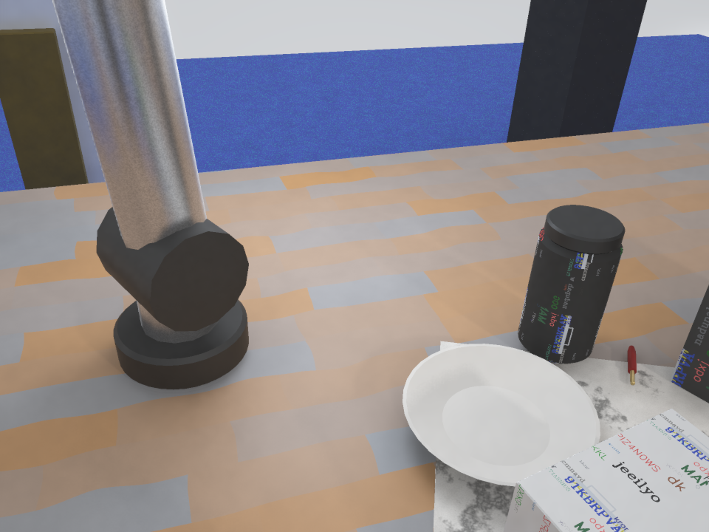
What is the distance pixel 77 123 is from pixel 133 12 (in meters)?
1.676

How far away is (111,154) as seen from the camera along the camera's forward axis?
0.445 meters

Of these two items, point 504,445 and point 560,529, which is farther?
point 504,445

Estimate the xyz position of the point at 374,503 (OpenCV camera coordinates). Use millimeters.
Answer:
(14, 173, 453)

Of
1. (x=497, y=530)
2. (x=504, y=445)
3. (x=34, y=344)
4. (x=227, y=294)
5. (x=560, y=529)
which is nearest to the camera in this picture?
(x=560, y=529)

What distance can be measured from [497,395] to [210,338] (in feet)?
0.841

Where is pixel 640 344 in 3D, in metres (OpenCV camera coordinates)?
(0.283, 0.078, 0.617)

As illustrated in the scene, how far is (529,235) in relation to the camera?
79.7 centimetres

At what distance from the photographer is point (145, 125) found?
434mm

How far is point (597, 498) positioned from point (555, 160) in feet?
2.430

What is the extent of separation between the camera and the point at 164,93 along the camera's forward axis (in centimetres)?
43.3

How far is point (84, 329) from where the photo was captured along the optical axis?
2.002ft

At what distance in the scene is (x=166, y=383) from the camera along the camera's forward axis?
0.535 meters

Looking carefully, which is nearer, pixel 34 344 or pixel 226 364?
pixel 226 364

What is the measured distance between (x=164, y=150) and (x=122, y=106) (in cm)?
4.2

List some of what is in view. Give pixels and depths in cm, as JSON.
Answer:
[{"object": "plate", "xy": [498, 411], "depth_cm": 52.6}, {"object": "plug", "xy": [631, 363], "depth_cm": 57.8}]

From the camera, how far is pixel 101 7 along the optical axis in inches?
15.17

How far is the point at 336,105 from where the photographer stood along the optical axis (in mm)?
3657
